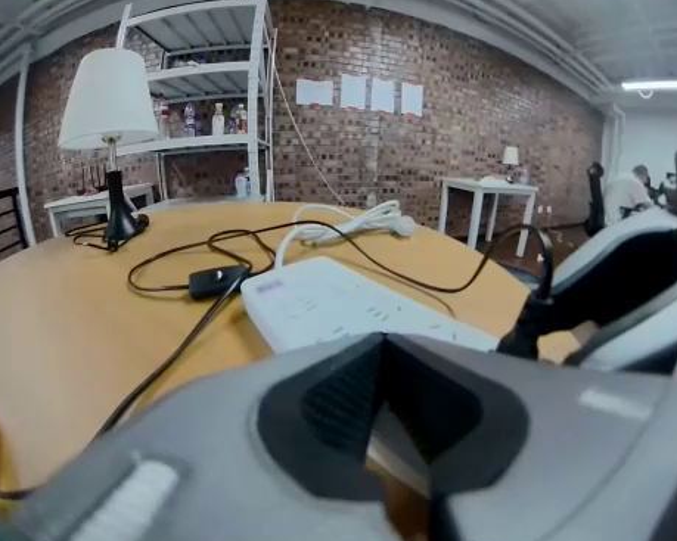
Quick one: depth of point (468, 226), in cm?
Point (468, 226) sits about 209.6 centimetres away.
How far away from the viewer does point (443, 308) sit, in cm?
18.8 centimetres.
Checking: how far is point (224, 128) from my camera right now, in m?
The camera is 1.134 metres from point (224, 128).
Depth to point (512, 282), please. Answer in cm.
I'd estimate 21.2 centimetres.
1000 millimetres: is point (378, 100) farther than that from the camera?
Yes.
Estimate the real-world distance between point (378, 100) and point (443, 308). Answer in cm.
187.1 centimetres or so.
